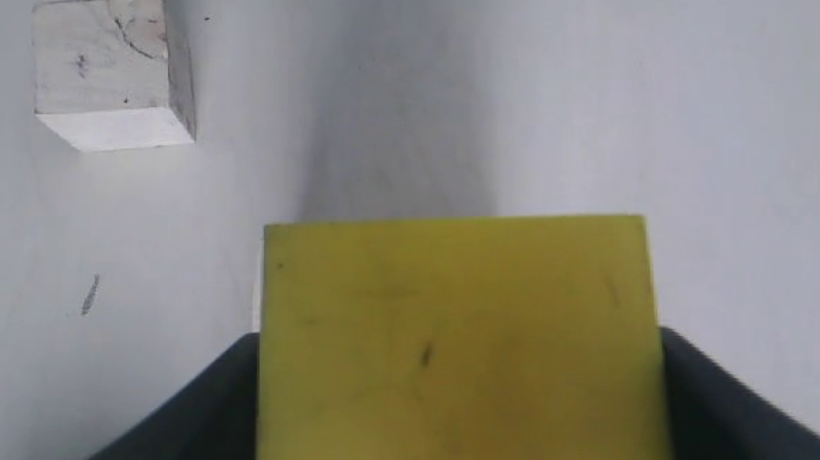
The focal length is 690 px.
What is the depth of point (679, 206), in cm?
28.4
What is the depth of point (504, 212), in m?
0.27
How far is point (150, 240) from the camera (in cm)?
25.3
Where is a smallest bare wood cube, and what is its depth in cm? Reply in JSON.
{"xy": [110, 57], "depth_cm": 22.8}
